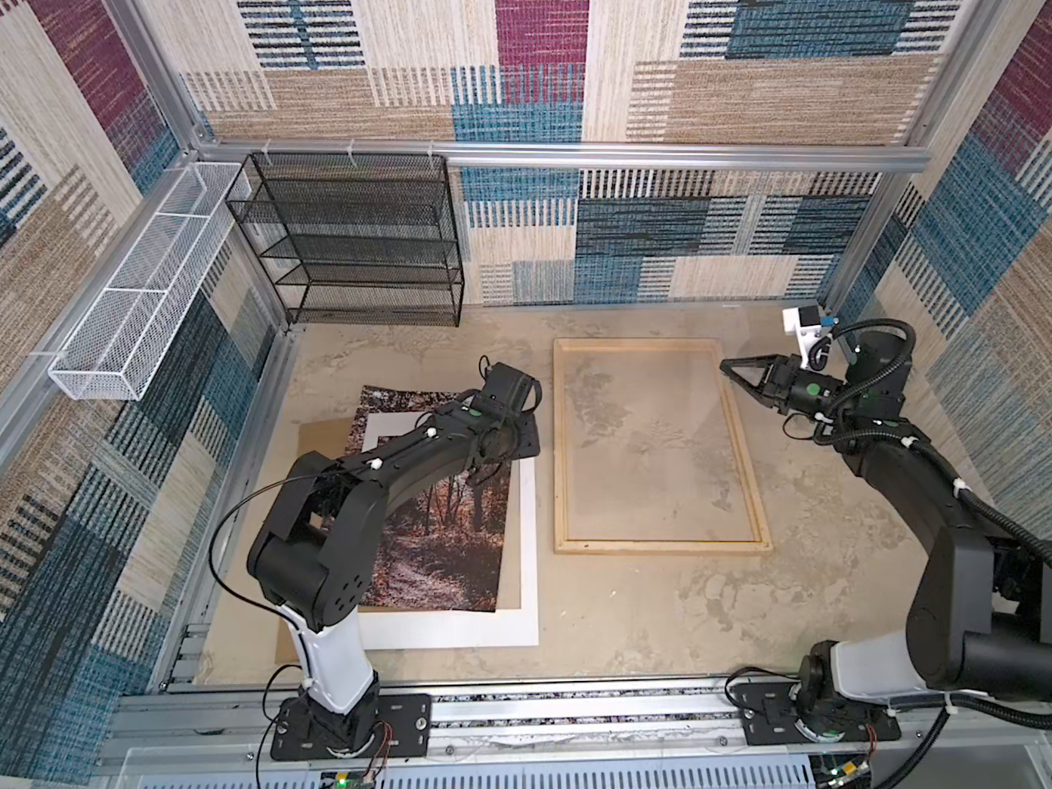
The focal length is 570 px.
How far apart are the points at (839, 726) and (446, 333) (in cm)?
89.9
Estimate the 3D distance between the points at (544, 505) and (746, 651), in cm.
36.1
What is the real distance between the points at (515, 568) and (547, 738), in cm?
22.6
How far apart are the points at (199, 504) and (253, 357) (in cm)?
31.8
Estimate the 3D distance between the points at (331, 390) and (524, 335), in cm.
39.7
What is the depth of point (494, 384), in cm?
75.6
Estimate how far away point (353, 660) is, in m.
0.616
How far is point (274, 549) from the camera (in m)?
0.498
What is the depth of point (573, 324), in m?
1.211
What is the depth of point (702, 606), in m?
0.847
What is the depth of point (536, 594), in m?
0.858
